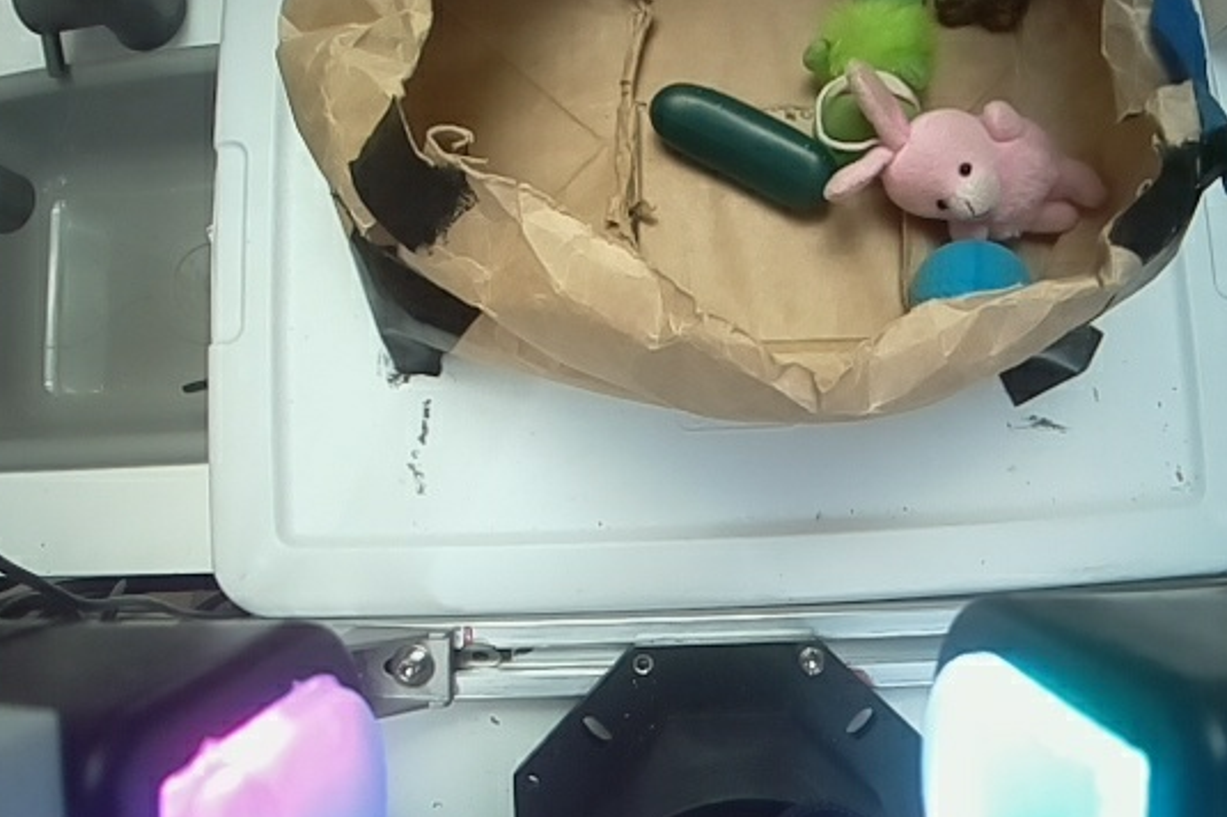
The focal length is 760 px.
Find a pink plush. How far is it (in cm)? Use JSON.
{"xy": [987, 173], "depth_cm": 24.3}
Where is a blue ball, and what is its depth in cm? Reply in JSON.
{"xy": [962, 269], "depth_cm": 25.0}
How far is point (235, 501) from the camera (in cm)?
28.7
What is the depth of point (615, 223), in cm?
28.0
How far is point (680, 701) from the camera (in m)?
0.256
